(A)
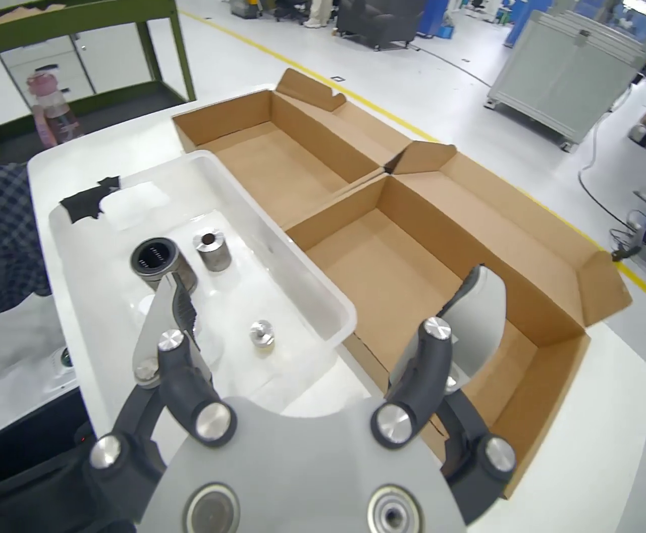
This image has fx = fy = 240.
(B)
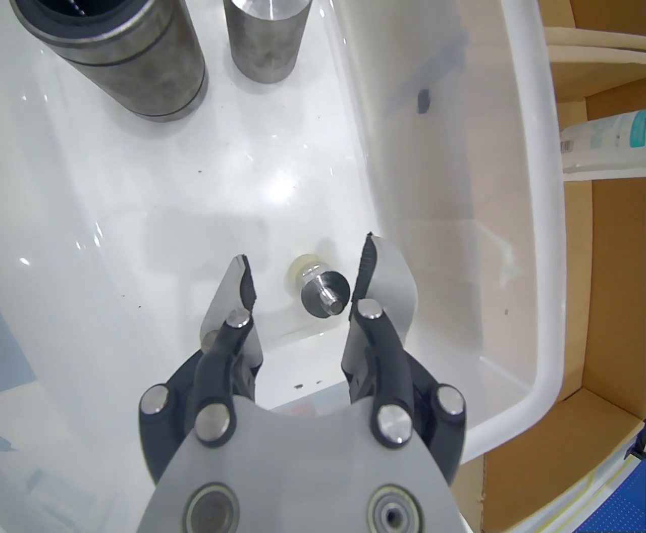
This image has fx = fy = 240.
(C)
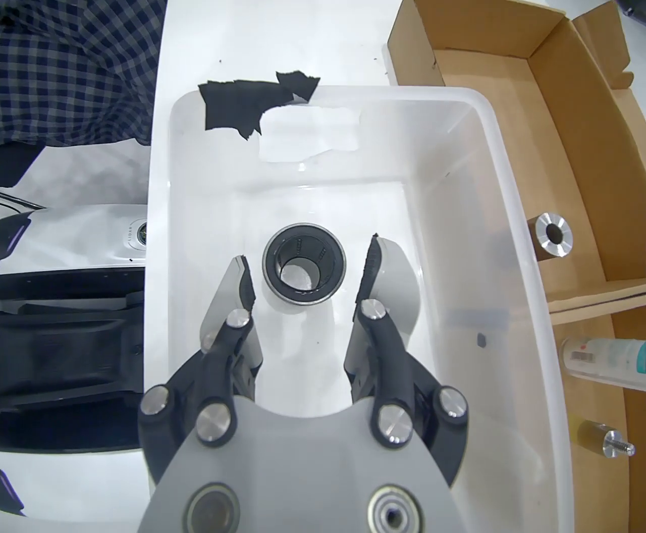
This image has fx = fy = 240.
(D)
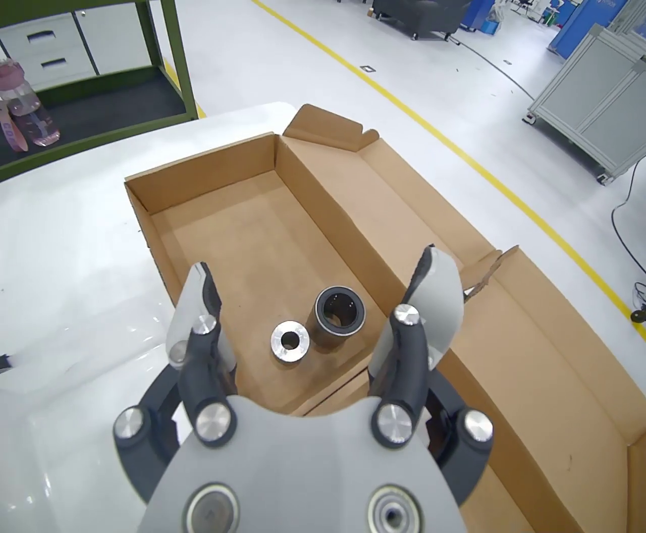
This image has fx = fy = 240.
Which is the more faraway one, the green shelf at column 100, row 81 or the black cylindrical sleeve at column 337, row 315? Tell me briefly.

The green shelf sits farther back.

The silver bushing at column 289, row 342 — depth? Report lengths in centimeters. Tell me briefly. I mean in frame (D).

The depth is 25.0 centimetres.

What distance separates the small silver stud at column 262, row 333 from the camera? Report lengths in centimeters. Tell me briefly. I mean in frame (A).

That's 24.9 centimetres.

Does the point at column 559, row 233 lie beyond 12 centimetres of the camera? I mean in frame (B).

nope

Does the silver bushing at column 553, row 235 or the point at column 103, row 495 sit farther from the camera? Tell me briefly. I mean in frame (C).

The point at column 103, row 495, by depth.

